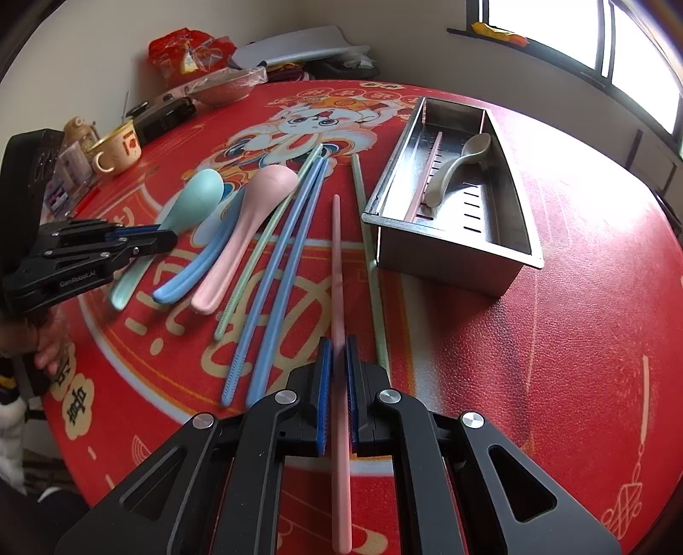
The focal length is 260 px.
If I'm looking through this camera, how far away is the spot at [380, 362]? 12.1 centimetres.
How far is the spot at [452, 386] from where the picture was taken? Around 11.3 centimetres.
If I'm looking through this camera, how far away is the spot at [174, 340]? I'd estimate 14.0 centimetres.
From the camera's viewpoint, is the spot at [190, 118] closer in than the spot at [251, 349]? nope
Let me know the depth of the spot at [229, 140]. The camera is 32.0 centimetres from the spot at [229, 140].
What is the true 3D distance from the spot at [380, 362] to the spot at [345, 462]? ~5.0 centimetres
